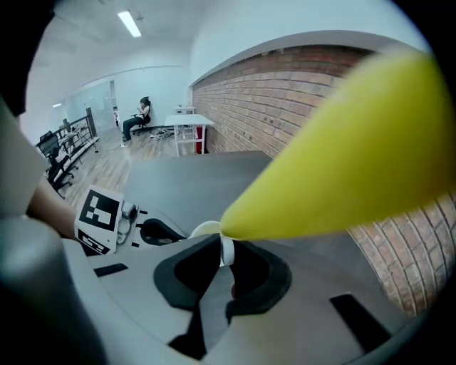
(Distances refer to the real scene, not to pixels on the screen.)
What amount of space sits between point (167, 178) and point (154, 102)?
3.53m

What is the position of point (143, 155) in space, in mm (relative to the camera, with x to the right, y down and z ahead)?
(-1657, -481, 1745)

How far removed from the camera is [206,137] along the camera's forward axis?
189.7 cm

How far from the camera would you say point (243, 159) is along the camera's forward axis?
1.954ft

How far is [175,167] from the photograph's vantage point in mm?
455

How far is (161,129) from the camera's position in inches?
93.71

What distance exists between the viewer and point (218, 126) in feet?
4.42

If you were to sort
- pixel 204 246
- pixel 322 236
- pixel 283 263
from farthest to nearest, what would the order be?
pixel 322 236
pixel 204 246
pixel 283 263

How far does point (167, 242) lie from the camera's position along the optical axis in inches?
7.67

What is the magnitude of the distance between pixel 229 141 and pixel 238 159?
64.8 cm

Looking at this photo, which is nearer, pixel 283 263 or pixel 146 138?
pixel 283 263

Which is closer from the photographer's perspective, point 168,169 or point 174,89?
point 168,169

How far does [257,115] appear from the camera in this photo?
702 mm

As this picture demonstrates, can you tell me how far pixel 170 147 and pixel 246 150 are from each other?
1836 mm

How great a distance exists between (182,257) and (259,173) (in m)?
0.49

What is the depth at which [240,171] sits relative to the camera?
49.9 centimetres

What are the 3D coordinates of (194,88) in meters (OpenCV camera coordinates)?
(-0.937, -2.490, 2.317)
